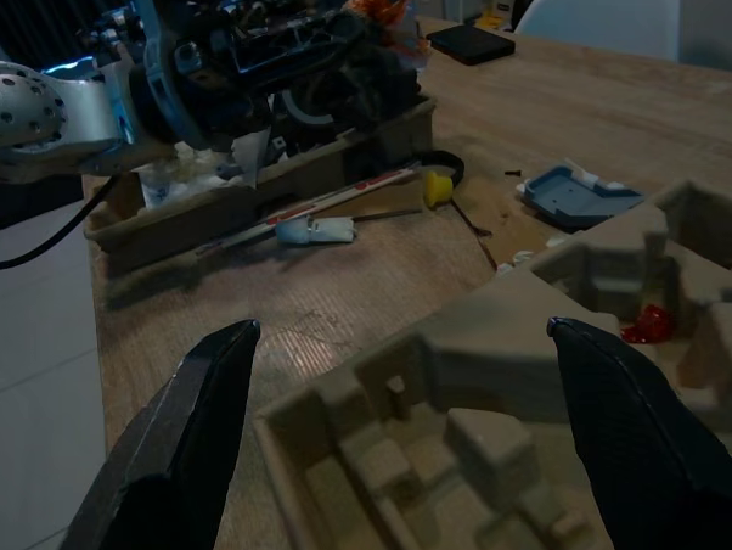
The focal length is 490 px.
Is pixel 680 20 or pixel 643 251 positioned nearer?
pixel 643 251

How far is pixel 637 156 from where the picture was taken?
430 millimetres

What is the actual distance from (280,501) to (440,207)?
29.4cm

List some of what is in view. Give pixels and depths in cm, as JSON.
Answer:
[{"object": "small red scrap", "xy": [642, 332], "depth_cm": 26.6}]

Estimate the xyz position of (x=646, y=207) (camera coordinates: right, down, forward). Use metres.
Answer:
(0.163, -0.040, 0.283)

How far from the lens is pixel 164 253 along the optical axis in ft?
1.400

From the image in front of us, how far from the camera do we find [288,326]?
1.072 feet

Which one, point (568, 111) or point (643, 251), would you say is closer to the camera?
point (643, 251)

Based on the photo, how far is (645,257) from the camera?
0.264 m

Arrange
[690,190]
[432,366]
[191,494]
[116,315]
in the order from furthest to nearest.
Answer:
[116,315] → [690,190] → [432,366] → [191,494]

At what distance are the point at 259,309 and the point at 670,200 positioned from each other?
0.895 feet

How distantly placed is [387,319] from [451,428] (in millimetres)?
122

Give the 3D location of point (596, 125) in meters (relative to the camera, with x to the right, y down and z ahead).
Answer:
(0.234, -0.152, 0.492)

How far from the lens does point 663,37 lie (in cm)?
74.5

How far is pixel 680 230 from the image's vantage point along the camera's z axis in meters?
0.305

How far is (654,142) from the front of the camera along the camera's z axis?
44.5 cm

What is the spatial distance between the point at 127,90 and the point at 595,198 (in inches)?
12.95

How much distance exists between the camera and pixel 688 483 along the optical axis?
0.213 ft
